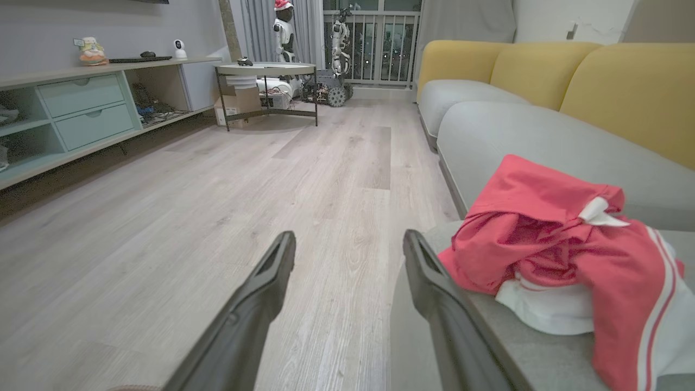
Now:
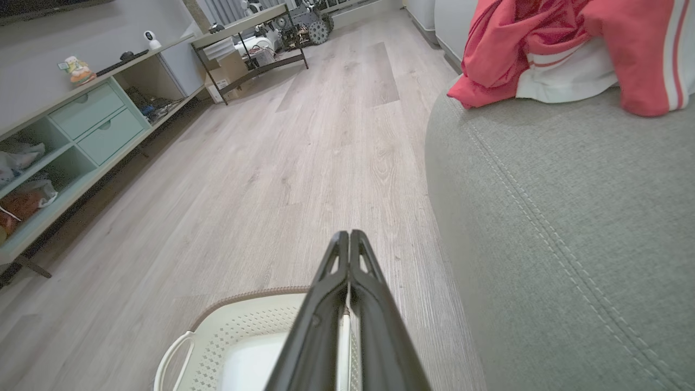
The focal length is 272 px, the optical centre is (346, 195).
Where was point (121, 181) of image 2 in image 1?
[87, 169]
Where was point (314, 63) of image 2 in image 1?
[323, 123]
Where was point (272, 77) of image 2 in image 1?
[281, 121]
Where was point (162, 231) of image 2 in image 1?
[103, 247]
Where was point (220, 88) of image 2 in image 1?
[228, 114]
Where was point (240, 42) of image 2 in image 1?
[263, 78]
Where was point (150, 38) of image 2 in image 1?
[178, 46]
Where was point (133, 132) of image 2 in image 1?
[120, 128]
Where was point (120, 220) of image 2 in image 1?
[64, 215]
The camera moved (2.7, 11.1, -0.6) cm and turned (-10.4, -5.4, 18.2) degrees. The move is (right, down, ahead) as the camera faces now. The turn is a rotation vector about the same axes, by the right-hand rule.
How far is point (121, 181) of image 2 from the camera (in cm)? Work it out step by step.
Same point in image 1: (87, 169)
Lens distortion: too large to triangulate
Depth by eye ≈ 166.3 cm
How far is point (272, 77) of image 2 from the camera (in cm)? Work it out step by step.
Same point in image 1: (281, 121)
Lens distortion: small
Without the rotation = (281, 121) rotated by (10.4, 5.4, -18.2) degrees = (276, 89)
Shift in y = 89 − 77 = 12 px
Pixels from centre = 89 − 195 = -106 px
Depth = (focal length × move down − pixels from centre × move ahead) ÷ shift = (272 × 11.1 − (-106) × (-0.6)) ÷ 12 = (3019.2 − 63.6) ÷ 12 = 2955.6 ÷ 12 = 246.3 cm
